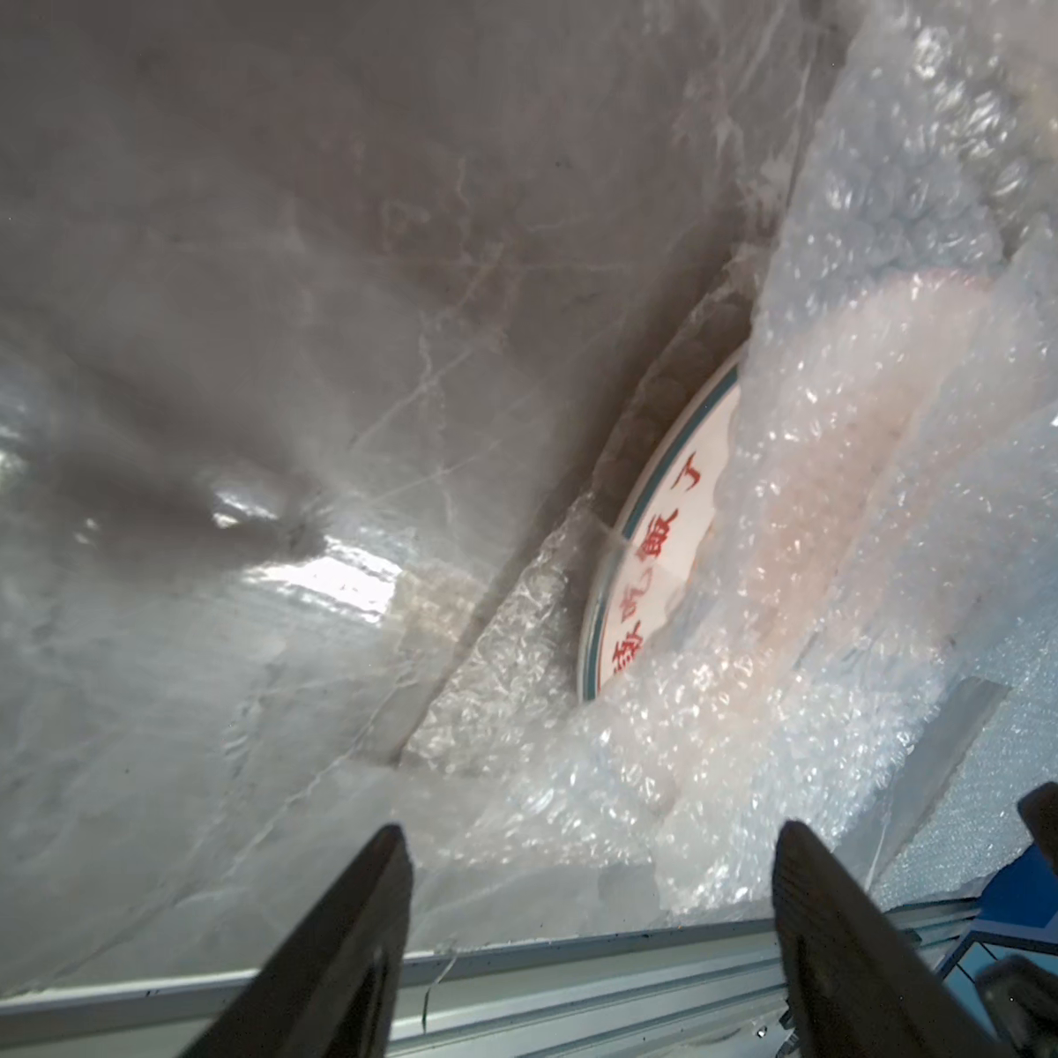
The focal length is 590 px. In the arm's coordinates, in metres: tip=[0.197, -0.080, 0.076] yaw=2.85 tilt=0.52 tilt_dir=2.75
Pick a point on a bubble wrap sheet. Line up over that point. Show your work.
Bubble wrap sheet: at (1035, 310)
Going straight down, the gripper lands at: (466, 621)
Error right in the image ~ 0.186 m
Error up in the image ~ 0.052 m
Image right, in the arm's axes = (cos(yaw), sin(yaw)) = (cos(2.85), sin(2.85)) = (-0.958, 0.287)
Image up, in the arm's axes = (-sin(yaw), cos(yaw)) = (-0.287, -0.958)
Move = error right * image right + error up * image up = 0.186 * (-0.958, 0.287) + 0.052 * (-0.287, -0.958) = (-0.193, 0.004) m
Target = tip + move = (0.197, -0.080) + (-0.193, 0.004) = (0.004, -0.076) m
Distance to move = sqrt((-0.193)**2 + 0.004**2) = 0.193 m
Lined up already (within 0.02 m)? 0.193 >= 0.02, so no
